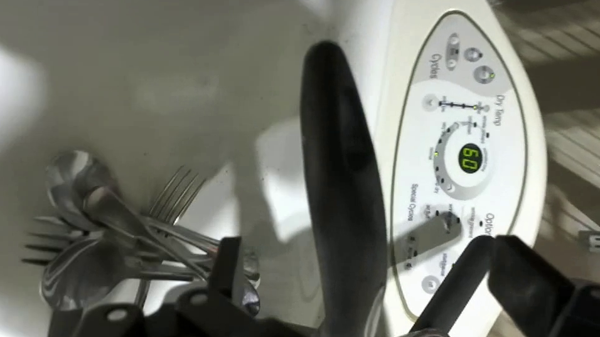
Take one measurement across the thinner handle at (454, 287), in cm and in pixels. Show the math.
True size ≈ 2.7 cm
Edges: (443, 280), (471, 298)
Apparent size = √((471 − 443)² + (298 − 280)²) = 33 px
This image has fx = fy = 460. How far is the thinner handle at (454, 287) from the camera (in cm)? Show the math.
Depth = focal length × true size ÷ apparent size = 460 × 2.7 ÷ 33 = 37.6 cm
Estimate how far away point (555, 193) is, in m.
0.699
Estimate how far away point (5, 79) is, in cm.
21.4
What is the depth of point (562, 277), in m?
0.127
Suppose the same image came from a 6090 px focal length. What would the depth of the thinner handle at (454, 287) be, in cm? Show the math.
Depth = focal length × true size ÷ apparent size = 6090 × 2.7 ÷ 33 = 498.3 cm
